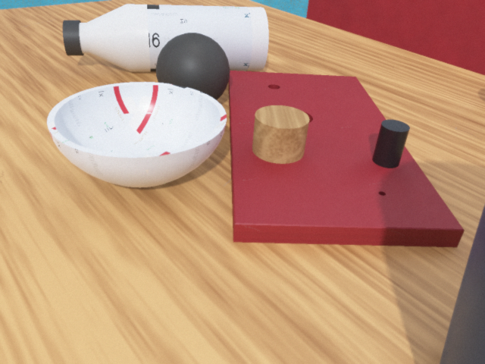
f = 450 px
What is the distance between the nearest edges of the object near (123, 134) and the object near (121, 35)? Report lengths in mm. 102
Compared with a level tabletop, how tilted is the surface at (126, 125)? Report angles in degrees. 45
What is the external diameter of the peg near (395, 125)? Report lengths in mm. 17
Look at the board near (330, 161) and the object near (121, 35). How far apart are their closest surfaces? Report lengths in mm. 11
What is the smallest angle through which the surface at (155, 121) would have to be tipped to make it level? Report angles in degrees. 47
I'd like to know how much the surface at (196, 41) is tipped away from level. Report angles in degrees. 21
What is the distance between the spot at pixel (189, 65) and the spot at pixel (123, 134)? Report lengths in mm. 71
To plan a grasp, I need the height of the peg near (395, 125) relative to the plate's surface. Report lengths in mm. 25
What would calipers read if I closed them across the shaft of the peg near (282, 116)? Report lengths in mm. 33
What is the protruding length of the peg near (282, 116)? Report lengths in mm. 23
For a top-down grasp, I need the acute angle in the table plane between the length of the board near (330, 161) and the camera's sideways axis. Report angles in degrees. 88
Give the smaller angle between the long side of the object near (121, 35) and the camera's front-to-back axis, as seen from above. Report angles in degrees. 77
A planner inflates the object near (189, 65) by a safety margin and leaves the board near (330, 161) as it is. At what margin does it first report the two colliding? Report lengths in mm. 5
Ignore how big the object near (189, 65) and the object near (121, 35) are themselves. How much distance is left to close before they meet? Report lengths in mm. 27
